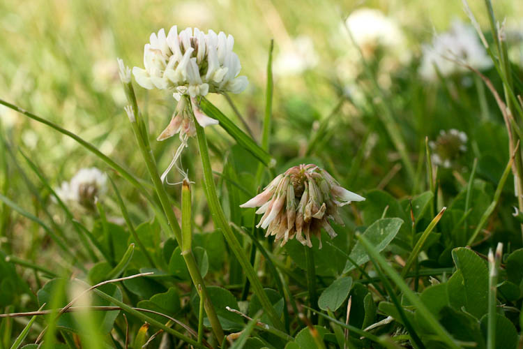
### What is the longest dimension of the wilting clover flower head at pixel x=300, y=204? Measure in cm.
2.2cm, roughly.

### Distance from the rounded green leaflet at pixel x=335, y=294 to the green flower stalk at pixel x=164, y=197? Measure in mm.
approx 37mm

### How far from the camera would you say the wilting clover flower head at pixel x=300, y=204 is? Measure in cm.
The wilting clover flower head at pixel x=300, y=204 sits about 13.2cm away.

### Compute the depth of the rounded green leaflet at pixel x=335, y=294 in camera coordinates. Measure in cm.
Roughly 14.4cm.

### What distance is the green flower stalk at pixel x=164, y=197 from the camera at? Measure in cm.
Its depth is about 13.5cm.

